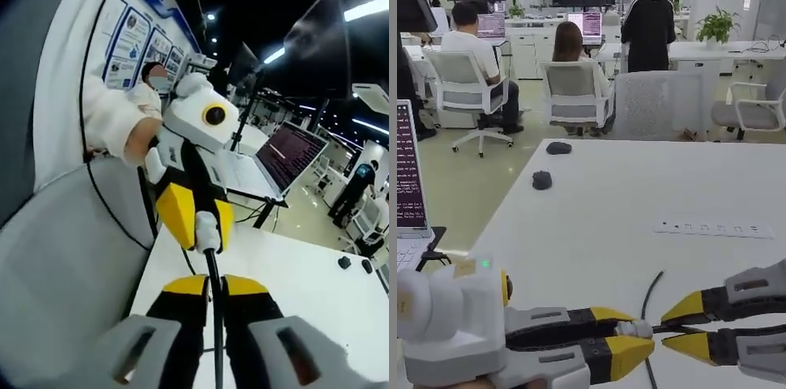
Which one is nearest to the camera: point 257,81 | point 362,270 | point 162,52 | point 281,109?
point 362,270

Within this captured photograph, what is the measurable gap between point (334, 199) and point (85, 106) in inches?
165.73

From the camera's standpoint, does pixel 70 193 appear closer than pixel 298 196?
Yes

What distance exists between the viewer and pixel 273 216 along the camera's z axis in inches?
86.46

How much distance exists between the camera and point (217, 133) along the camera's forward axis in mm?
198

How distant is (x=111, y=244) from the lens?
0.308 meters

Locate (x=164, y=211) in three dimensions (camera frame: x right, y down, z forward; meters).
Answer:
(-0.023, 0.013, 0.137)

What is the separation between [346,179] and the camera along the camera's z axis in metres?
2.931

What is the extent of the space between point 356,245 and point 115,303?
10.179 ft

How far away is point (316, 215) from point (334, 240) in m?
0.655

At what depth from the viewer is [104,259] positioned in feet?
0.932

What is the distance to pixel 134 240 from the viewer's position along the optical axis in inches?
14.85

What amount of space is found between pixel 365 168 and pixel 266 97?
11.076ft

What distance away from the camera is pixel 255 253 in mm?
514

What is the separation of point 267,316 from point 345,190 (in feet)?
12.307

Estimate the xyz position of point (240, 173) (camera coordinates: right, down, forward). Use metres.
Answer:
(0.159, -0.072, 0.607)

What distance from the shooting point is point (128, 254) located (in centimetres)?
35.3

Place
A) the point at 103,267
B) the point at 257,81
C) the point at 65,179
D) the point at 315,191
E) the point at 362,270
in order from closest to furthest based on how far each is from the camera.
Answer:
the point at 65,179 → the point at 103,267 → the point at 362,270 → the point at 257,81 → the point at 315,191

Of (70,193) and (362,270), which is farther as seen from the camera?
(362,270)

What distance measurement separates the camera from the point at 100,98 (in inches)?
9.57

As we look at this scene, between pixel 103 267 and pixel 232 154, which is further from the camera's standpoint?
pixel 232 154

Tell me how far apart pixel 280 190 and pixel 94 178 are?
0.514 meters

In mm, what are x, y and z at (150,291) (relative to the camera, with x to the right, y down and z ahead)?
(-99, 203, 332)
